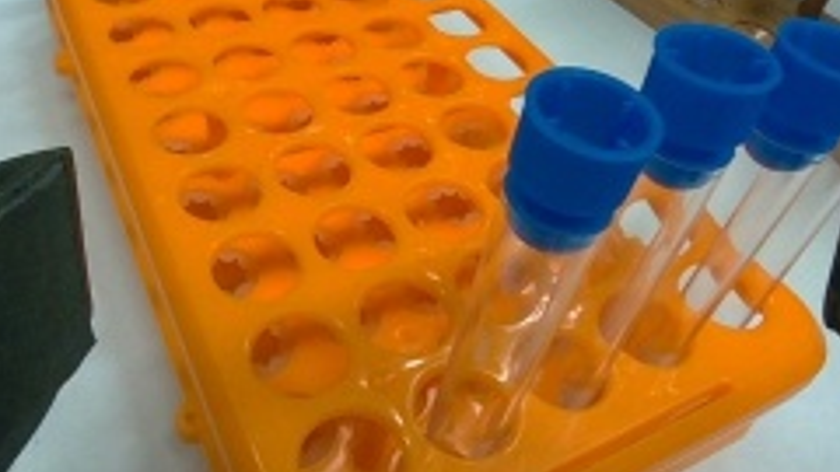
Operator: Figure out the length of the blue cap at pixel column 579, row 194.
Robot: 22 mm.
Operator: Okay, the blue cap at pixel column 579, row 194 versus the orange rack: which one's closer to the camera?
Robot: The blue cap.
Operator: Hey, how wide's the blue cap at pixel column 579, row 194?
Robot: 14 mm.
